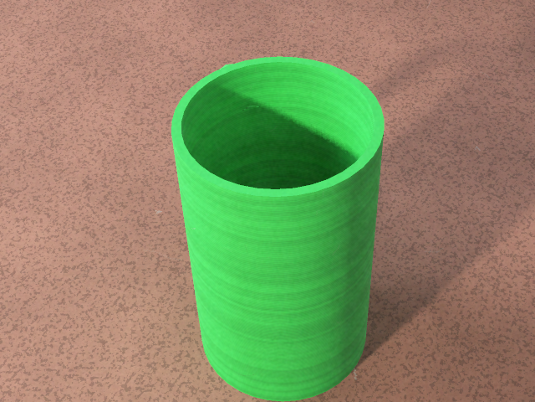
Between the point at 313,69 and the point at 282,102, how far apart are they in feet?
0.063

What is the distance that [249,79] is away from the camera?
0.944 feet

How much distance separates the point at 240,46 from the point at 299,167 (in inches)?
6.89

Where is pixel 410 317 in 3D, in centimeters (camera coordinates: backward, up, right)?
(-34.4, -4.7, 5.7)

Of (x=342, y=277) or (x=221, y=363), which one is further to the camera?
(x=221, y=363)

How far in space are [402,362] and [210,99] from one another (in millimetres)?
127

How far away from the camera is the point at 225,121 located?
29.5 cm

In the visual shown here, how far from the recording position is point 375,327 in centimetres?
34.1

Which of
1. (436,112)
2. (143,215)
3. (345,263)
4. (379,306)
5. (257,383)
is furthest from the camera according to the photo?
(436,112)

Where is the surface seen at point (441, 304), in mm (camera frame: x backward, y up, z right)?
(-348, -42, 71)

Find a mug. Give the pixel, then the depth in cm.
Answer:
(285,242), 25.5 cm

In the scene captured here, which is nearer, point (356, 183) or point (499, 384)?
point (356, 183)

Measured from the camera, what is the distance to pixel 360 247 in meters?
0.276

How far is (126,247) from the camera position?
1.230 feet

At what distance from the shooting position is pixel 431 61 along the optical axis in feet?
1.509

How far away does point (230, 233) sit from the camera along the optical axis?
258 millimetres

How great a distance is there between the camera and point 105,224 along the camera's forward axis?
1.262 ft

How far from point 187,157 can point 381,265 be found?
137 mm
